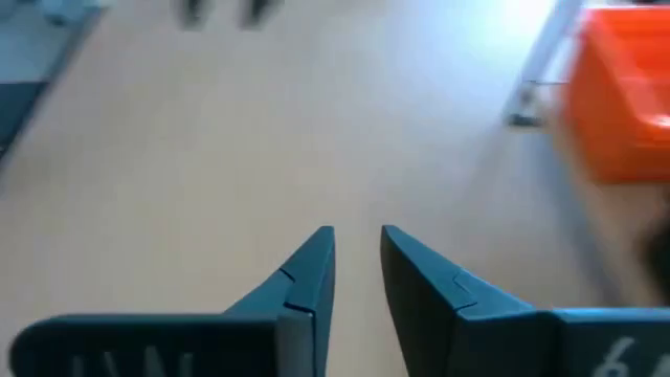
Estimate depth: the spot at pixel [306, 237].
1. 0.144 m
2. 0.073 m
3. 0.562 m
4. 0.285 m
4. 0.285 m
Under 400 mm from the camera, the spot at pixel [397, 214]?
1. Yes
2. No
1. Yes
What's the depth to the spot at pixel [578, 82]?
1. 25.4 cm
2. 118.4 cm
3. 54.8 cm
1. 25.4 cm
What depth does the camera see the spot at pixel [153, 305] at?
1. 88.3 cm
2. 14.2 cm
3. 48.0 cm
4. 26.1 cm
4. 26.1 cm
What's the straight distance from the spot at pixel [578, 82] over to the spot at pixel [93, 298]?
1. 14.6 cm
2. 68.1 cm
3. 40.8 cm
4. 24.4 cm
3. 40.8 cm
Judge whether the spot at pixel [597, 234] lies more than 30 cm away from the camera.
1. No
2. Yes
1. No
